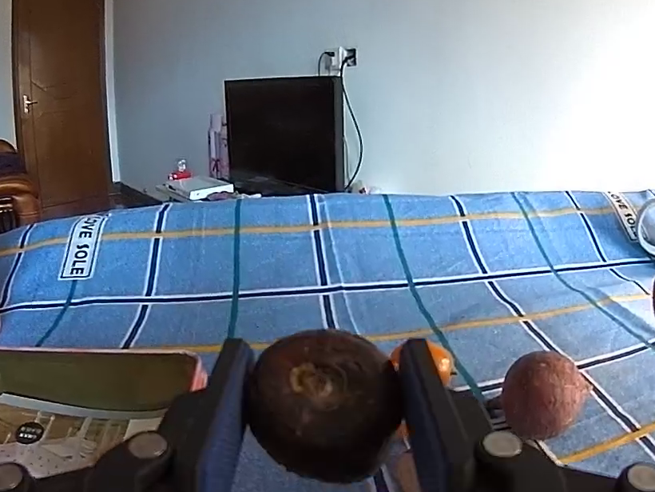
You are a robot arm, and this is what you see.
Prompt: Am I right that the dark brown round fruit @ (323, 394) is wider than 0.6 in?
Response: Yes.

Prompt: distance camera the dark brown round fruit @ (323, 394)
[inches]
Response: 4.1 in.

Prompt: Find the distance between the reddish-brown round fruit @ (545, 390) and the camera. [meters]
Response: 0.223 m.

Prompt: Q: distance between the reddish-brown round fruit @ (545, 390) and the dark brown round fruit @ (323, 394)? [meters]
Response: 0.171 m.

